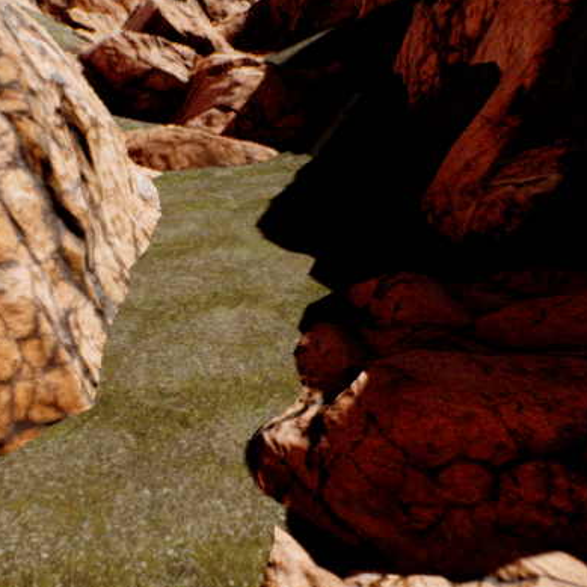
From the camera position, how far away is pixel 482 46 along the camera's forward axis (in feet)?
48.4

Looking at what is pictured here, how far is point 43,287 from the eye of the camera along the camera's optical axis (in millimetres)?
7699

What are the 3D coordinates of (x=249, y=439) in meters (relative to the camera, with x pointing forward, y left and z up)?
(7.25, 0.70, -2.26)

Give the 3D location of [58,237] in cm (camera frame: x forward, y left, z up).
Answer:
(862, 444, 103)

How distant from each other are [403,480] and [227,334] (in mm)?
4535

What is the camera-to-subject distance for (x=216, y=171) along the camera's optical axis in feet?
62.4

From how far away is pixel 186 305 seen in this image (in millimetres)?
10449

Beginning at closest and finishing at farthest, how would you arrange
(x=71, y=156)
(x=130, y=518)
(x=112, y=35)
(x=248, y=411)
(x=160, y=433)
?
(x=130, y=518) → (x=160, y=433) → (x=248, y=411) → (x=71, y=156) → (x=112, y=35)

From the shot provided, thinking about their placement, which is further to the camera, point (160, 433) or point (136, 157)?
point (136, 157)

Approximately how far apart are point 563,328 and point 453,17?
1141cm

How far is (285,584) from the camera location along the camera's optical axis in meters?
5.37

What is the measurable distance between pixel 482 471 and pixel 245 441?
10.6ft

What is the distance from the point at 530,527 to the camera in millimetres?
6181

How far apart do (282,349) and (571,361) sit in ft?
15.0

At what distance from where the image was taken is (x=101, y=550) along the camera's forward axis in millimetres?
5555

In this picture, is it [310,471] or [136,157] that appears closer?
[310,471]

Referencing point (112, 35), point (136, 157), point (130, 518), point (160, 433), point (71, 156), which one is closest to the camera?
point (130, 518)

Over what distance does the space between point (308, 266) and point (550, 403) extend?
6.73 meters

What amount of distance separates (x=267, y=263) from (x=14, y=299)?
6458mm

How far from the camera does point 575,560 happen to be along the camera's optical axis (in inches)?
234

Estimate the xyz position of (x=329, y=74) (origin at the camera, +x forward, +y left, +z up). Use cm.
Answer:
(2657, -169, 1142)

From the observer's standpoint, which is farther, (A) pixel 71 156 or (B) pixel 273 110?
(B) pixel 273 110

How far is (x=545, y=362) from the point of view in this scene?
733 centimetres
